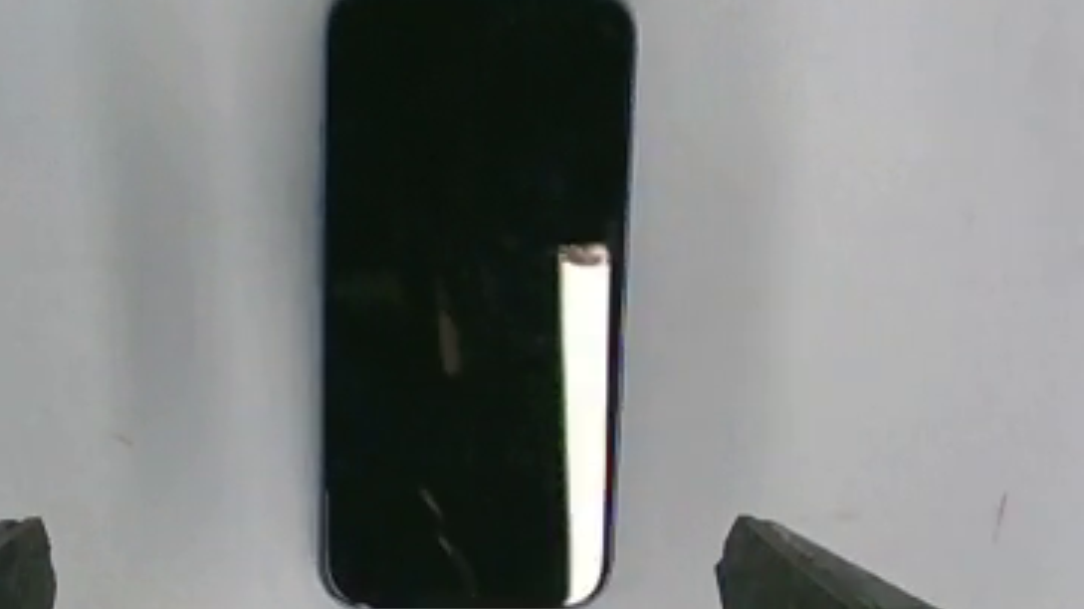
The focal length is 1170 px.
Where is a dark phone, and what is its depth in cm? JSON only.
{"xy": [476, 288], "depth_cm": 26.9}
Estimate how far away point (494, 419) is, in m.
0.273
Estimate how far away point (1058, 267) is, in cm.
28.5
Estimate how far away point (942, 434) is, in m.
0.288
